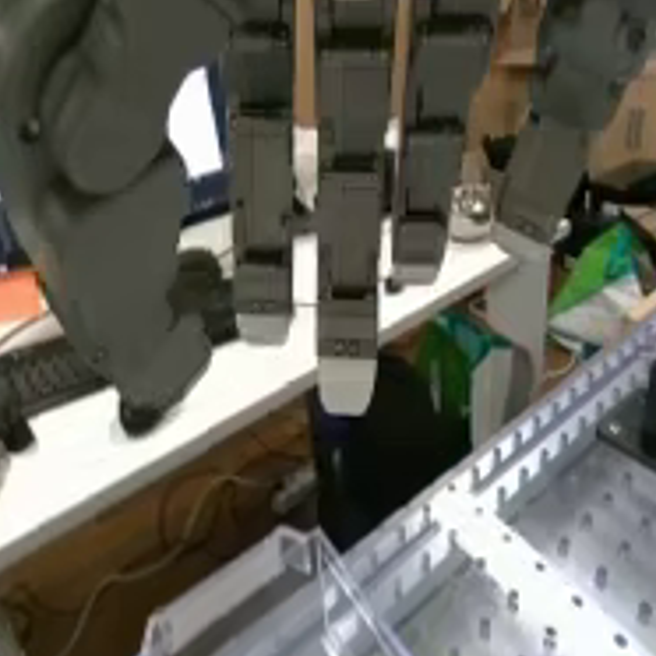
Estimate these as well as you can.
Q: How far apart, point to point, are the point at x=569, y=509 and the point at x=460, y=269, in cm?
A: 49.7 centimeters
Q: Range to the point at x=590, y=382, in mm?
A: 440 millimeters
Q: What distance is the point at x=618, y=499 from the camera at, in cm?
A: 33.8 centimeters
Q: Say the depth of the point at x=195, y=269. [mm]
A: 914 millimeters
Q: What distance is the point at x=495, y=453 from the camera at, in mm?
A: 389 millimeters
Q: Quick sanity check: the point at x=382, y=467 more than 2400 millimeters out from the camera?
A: No
